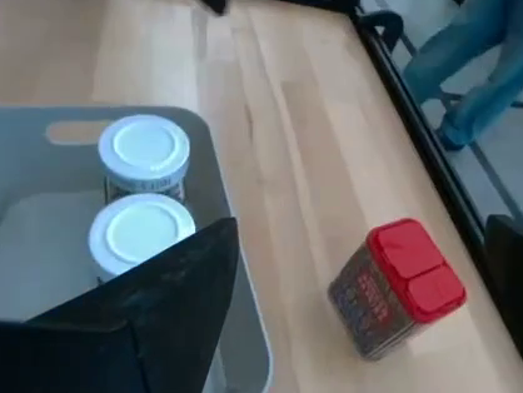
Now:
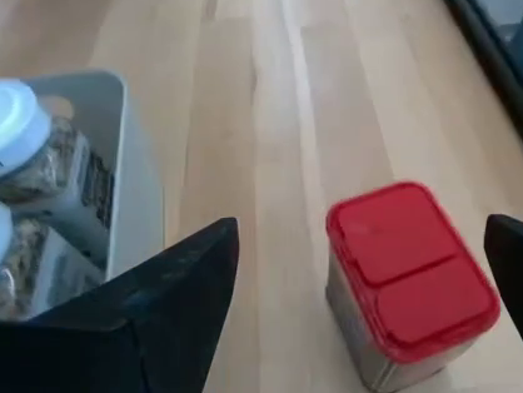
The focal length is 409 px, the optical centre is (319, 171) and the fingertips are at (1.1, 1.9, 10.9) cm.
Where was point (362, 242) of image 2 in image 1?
[394, 253]
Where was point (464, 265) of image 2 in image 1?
[447, 270]
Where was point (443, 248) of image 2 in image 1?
[436, 259]
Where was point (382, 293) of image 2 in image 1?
[410, 284]
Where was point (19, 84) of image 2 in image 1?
[165, 121]
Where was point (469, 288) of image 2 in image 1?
[451, 283]
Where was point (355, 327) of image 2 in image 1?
[363, 312]
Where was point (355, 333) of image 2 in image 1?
[360, 318]
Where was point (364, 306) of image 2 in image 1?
[399, 292]
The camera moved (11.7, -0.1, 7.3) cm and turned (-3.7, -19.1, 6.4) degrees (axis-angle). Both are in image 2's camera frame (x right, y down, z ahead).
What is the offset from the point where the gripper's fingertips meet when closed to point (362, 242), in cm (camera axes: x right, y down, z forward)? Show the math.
Match in image 1: (394, 253)
Lens distortion: small
Without the rotation = (394, 253) rotated by (3.7, 19.1, -6.4) degrees = (557, 216)
Shift in x = 557 - 362 = 195 px
Pixels from centre = 557 - 319 = 238 px
Depth = (focal length * move right - pixels from centre * move ahead) / shift = (409 * 11.7 - 238 * 7.3) / 195 = (4785.3 - 1737.4) / 195 = 3047.9 / 195 = 15.6 cm
Right of the camera = (x - centre x) * depth / focal length = (362 - 319) * 15.6 / 409 = 1.6 cm
Down from the camera = (y - centre y) * depth / focal length = (242 - 171) * 15.6 / 409 = 2.7 cm
Offset = (right, down, depth) - fingertips = (1.6, 2.7, 15.6) - (1.1, 1.9, 10.9) = (0.5, 0.8, 4.7) cm
Would the fingertips close on that exact spot? no
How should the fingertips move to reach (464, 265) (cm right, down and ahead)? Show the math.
Match in image 1: (447, 270)
Lens distortion: small
Without the rotation = (447, 270) rotated by (3.7, 19.1, -6.4) degrees = (629, 232)
Shift in x = 629 - 464 = 165 px
Pixels from centre = 629 - 319 = 310 px
Depth = (focal length * move right - pixels from centre * move ahead) / shift = (409 * 11.7 - 310 * 7.3) / 165 = (4785.3 - 2263) / 165 = 2522.3 / 165 = 15.3 cm
Right of the camera = (x - centre x) * depth / focal length = (464 - 319) * 15.3 / 409 = 5.4 cm
Down from the camera = (y - centre y) * depth / focal length = (265 - 171) * 15.3 / 409 = 3.5 cm
Offset = (right, down, depth) - fingertips = (5.4, 3.5, 15.3) - (1.1, 1.9, 10.9) = (4.3, 1.6, 4.4) cm
Would the fingertips close on that exact spot? no
